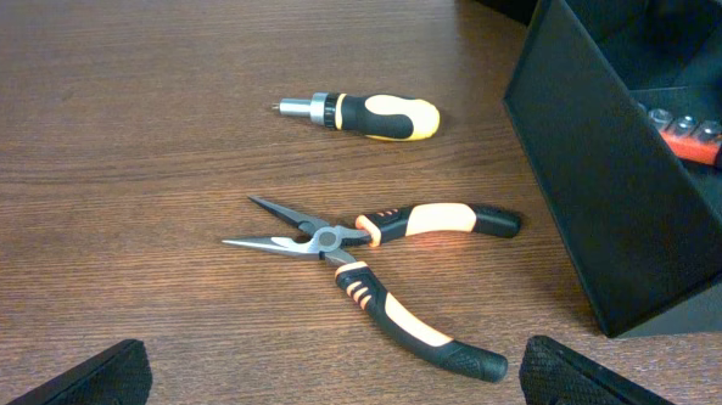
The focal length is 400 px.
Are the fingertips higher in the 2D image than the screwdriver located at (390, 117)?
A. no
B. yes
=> A
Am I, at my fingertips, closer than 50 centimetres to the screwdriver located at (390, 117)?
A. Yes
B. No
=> A
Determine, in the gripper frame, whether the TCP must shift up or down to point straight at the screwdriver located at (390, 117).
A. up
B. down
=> A
